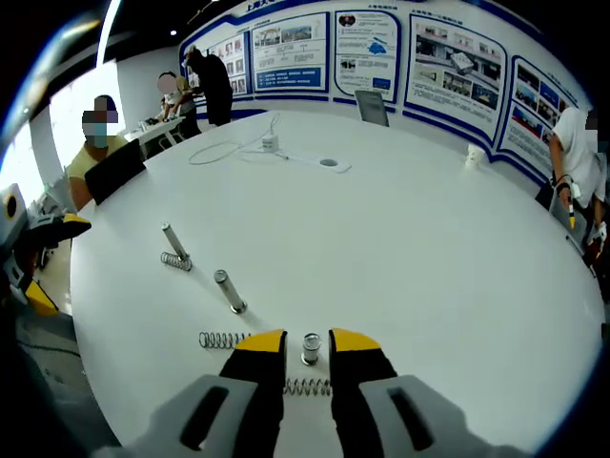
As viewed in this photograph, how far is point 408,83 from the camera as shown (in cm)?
129.6

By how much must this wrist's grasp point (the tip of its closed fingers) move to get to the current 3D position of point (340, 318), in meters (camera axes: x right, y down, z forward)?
(0.027, 0.018, 0.056)

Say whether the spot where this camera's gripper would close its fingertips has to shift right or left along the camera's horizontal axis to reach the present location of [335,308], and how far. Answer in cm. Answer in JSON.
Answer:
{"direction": "right", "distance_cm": 2.2}

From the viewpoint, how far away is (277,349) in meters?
0.086

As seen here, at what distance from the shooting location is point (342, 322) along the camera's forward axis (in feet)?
0.585

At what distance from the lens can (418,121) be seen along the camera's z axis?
1500 mm

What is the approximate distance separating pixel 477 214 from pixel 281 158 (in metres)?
0.471

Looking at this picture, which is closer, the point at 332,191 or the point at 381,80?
the point at 332,191

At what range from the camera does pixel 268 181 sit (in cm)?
37.0

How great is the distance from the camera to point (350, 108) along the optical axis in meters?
1.817

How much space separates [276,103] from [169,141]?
1.471 m

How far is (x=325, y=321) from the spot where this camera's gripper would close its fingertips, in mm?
59

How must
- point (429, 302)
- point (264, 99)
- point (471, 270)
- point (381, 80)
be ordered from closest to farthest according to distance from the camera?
1. point (429, 302)
2. point (471, 270)
3. point (381, 80)
4. point (264, 99)

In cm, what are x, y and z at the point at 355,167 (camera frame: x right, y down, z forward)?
(10.4, -15.4, 42.3)

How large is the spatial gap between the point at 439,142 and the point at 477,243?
6.051 ft

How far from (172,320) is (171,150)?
0.740 meters

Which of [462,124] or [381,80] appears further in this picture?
[381,80]

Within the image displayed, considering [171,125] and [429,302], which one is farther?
[171,125]

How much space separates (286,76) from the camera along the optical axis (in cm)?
189.9

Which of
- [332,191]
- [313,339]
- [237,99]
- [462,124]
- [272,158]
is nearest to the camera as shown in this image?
[313,339]

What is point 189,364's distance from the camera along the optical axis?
0.135 meters

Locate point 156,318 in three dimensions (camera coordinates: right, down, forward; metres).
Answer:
(-0.172, 0.093, 0.164)

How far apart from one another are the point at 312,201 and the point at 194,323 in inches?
9.59

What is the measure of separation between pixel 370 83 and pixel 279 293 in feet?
7.055

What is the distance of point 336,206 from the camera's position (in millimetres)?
311

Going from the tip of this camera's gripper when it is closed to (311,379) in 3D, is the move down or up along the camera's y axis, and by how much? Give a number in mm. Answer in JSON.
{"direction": "down", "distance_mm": 58}

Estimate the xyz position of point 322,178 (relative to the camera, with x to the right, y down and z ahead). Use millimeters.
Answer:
(27, -110, 377)
